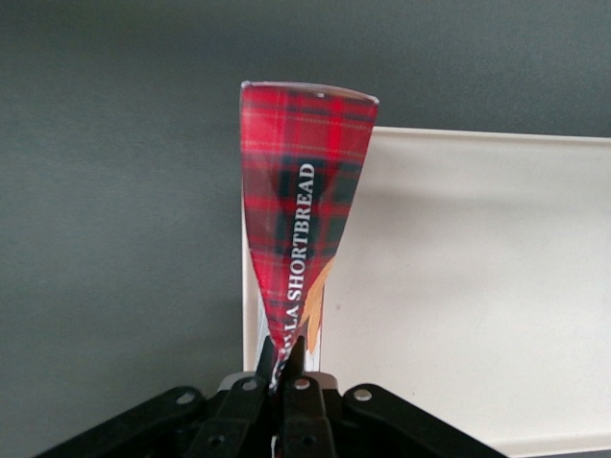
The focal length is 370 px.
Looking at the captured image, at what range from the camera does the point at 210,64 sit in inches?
9.33

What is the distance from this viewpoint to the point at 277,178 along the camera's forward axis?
0.362 ft

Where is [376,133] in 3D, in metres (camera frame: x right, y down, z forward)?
(0.049, -0.066, 0.258)

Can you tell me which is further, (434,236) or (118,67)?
(434,236)

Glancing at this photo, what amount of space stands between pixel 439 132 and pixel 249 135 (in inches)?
7.45

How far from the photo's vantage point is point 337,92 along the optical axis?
0.352ft

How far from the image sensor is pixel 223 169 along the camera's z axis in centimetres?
25.0

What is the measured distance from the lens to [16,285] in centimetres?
24.7

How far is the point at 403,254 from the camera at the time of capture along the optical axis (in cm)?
27.7

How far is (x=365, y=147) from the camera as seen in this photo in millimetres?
115

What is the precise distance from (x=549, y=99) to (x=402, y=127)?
0.11 m

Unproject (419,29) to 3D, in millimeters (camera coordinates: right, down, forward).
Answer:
(76, -134, 249)

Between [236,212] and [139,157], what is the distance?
0.07 m

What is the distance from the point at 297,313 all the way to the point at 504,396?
28.6 cm

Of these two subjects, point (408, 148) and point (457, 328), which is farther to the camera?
point (457, 328)

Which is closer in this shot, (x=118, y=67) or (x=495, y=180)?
(x=118, y=67)

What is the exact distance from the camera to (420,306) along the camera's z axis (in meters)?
0.29

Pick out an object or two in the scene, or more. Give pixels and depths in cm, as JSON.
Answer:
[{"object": "plaid box", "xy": [304, 219], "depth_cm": 11.2}, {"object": "tray", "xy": [460, 286], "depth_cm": 28.8}]
